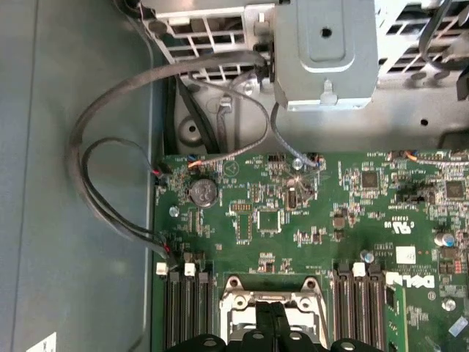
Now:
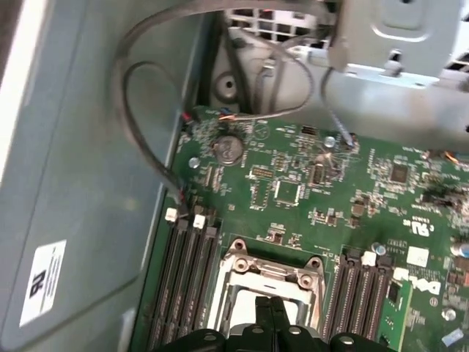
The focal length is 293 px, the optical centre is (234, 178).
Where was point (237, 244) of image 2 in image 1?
[232, 282]
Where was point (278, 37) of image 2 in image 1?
[226, 77]
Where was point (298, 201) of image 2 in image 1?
[281, 227]
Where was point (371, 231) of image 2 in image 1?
[356, 240]
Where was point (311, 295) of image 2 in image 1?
[314, 317]
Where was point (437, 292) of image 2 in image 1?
[432, 286]
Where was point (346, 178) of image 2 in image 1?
[321, 195]
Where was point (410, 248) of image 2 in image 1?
[397, 248]
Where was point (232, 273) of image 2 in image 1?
[233, 311]
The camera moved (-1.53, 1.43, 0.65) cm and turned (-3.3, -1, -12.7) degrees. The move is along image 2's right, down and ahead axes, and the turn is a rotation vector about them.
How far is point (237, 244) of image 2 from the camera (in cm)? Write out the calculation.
Same point in image 1: (232, 282)
Lens distortion: small
With the camera's turn undone = (232, 282) rotated by (3.3, 1, 12.7) degrees = (217, 261)
Parallax in x = 217 - 237 = -20 px
Pixels from centre = 217 - 234 = -17 px
Depth = (focal length * move right - pixels from centre * move ahead) / parallax = (293 * (-1.53) - (-17) * 0.65) / (-20) = (-448.29 - (-11.05)) / (-20) = -437.24 / (-20) = 21.9 cm
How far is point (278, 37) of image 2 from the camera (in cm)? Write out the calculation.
Same point in image 1: (226, 77)
Lens distortion: small
With the camera's turn undone = (226, 77) rotated by (3.3, 1, 12.7) degrees = (256, 59)
Parallax in x = 256 - 278 = -22 px
Pixels from centre = 256 - 234 = 22 px
Depth = (focal length * move right - pixels from centre * move ahead) / parallax = (293 * (-1.53) - 22 * 0.65) / (-22) = (-448.29 - 14.3) / (-22) = -462.59 / (-22) = 21.0 cm
